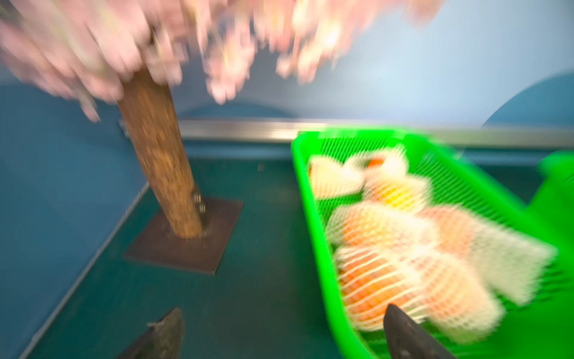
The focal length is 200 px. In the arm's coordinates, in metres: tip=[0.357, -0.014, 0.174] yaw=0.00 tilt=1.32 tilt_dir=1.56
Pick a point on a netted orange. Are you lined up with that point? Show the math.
Netted orange: pixel (373, 279)
Spot straight below the gripper: below the image
Gap right in the image ~ 0.095 m
Gap up in the image ~ 0.060 m
Image right, in the arm's axes = (cos(yaw), sin(yaw)) = (cos(0.00), sin(0.00)) = (1.000, 0.000)
Image up, in the arm's axes = (-sin(yaw), cos(yaw)) = (0.000, 1.000)
Move = gap right * image right + gap up * image up = 0.095 * (1.000, 0.000) + 0.060 * (0.000, 1.000) = (0.095, 0.060) m
Goal = tip + move = (0.357, -0.014) + (0.095, 0.060) = (0.452, 0.046) m
Distance to move = sqrt(0.095**2 + 0.060**2) = 0.112 m
Lined up (within 0.02 m)? 0.112 >= 0.02, so no
